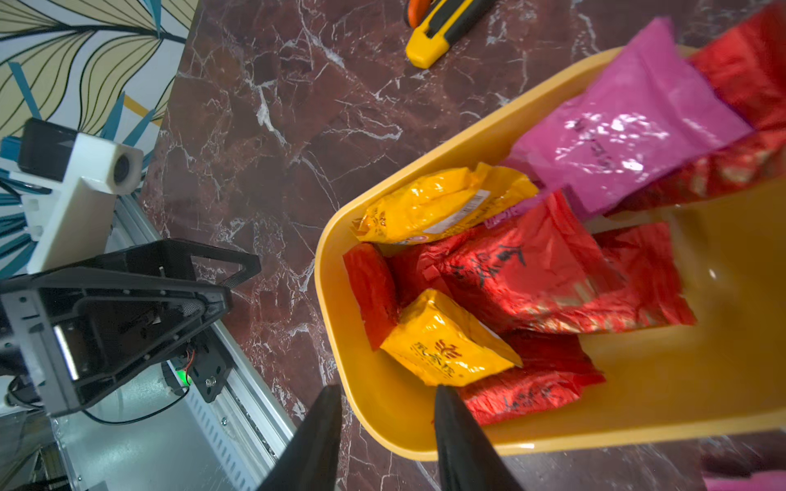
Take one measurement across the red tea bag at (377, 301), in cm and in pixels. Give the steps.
True size ≈ 5.5 cm
Opposite edges: (359, 244), (388, 334)
Apparent size = √((388 - 359)² + (334 - 244)²) = 95 px
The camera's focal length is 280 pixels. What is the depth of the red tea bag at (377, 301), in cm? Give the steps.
Depth = focal length × true size / apparent size = 280 × 5.5 / 95 = 16.2 cm
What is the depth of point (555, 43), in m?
0.199
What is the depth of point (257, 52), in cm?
34.6
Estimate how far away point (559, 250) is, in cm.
14.5
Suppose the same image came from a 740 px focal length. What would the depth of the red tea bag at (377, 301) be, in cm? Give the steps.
Depth = focal length × true size / apparent size = 740 × 5.5 / 95 = 42.8 cm
